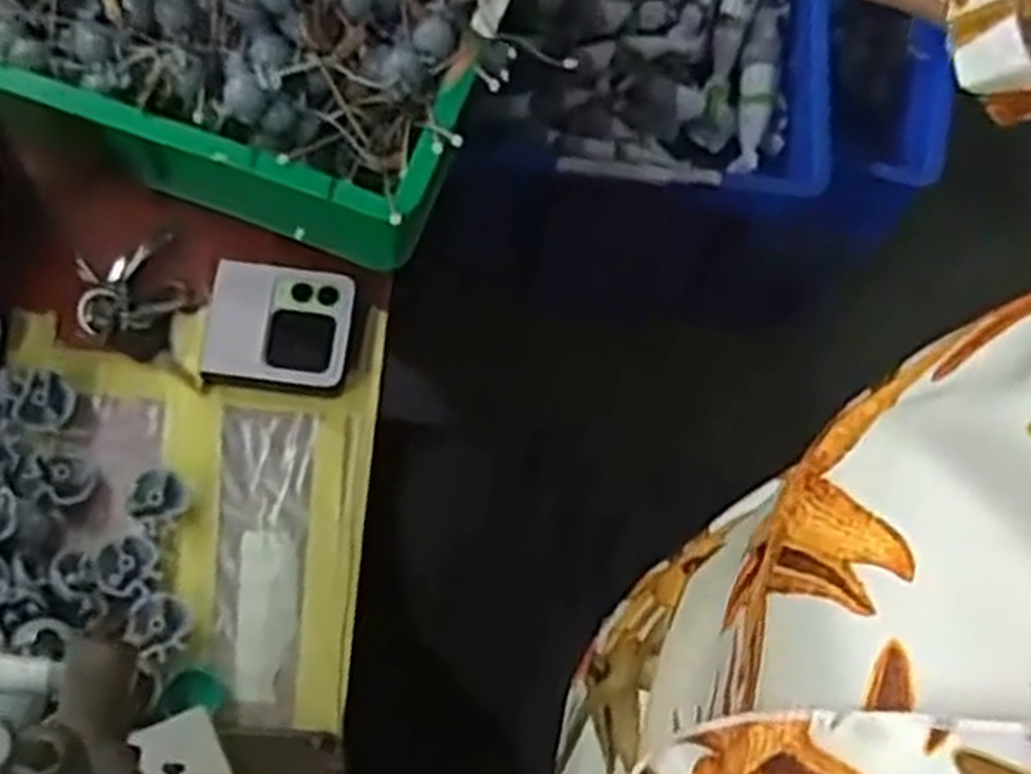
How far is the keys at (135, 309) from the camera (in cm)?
64.1
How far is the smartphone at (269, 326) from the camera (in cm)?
63.5
